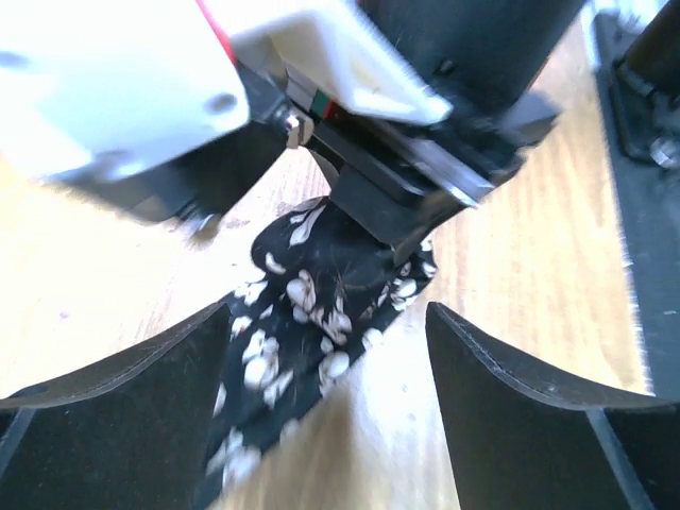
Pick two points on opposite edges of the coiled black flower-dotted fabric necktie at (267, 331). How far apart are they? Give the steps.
Real span ≈ 6.7 cm
Endpoints: (229, 295), (329, 391)
Span in pixels = √((329 − 229)² + (391 − 295)²) = 139 px
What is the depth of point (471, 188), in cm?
9.2
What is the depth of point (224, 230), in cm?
22.7
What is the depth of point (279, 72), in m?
0.064
